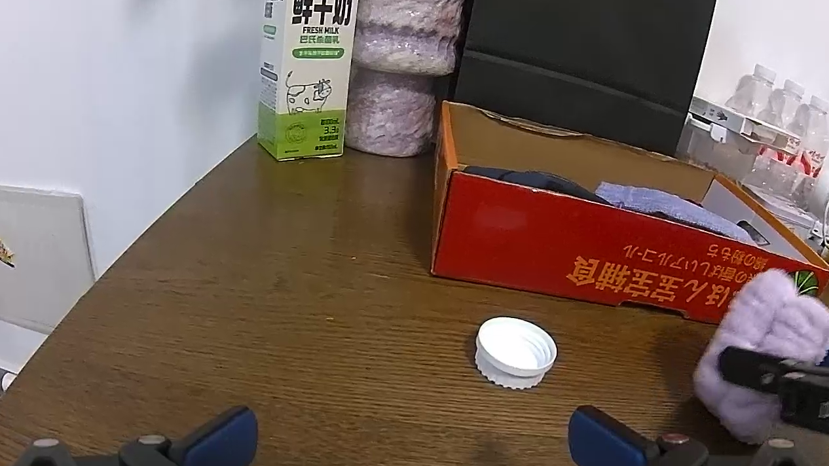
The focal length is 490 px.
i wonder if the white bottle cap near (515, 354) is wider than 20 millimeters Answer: yes
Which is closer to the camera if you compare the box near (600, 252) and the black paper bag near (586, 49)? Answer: the box
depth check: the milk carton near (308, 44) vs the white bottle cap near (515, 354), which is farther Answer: the milk carton
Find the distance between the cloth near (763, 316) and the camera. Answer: 20.6 centimeters
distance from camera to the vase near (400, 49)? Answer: 42.4 centimeters
